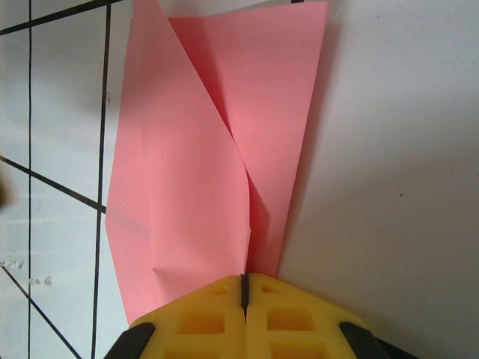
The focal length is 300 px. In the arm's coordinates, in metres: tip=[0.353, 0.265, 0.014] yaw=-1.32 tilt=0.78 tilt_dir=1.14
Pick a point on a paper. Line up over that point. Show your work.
Paper: pixel (194, 173)
Spot straight below the gripper: (251, 288)
Gap right in the image ≈ -0.020 m
Gap up in the image ≈ 0.038 m
Image right, in the arm's axes = (cos(yaw), sin(yaw)) = (cos(-1.32), sin(-1.32)) = (0.248, -0.969)
Image up, in the arm's axes = (-sin(yaw), cos(yaw)) = (0.969, 0.248)
Move = gap right × image right + gap up × image up = -0.020 × (0.248, -0.969) + 0.038 × (0.969, 0.248) = (0.032, 0.029) m
Target = tip + move = (0.353, 0.265) + (0.032, 0.029) = (0.385, 0.294) m
Distance to move = √(0.032² + 0.029²) = 0.043 m
Lined up already (within 0.02 m)? 0.043 ≥ 0.02, so no
